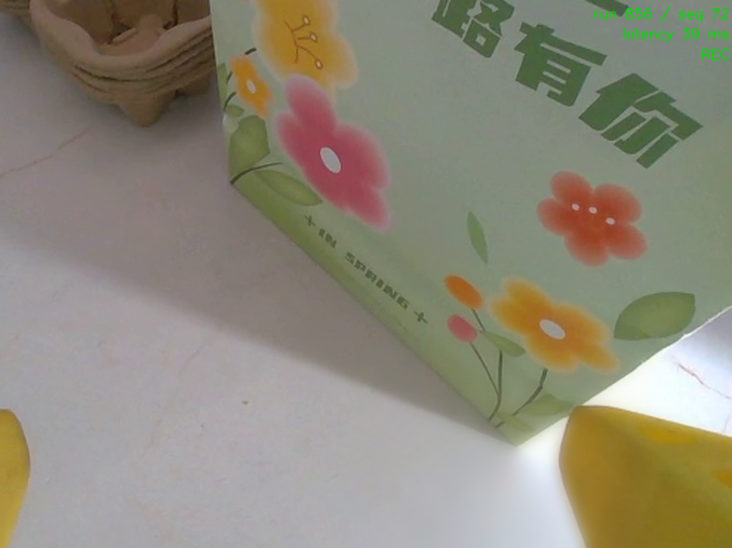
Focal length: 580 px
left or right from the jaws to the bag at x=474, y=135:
right
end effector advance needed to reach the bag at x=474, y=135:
9.8 cm
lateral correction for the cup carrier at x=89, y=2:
left
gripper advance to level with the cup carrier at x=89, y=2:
30.8 cm
